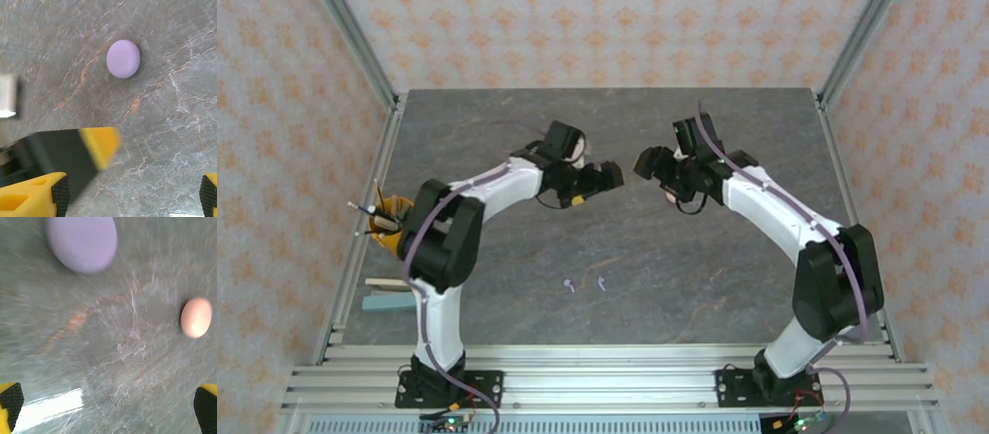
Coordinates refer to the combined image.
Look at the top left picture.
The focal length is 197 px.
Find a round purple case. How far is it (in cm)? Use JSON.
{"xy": [123, 59], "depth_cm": 24.6}
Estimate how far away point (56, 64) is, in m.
0.362
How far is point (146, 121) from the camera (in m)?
0.255
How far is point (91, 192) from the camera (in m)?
0.322
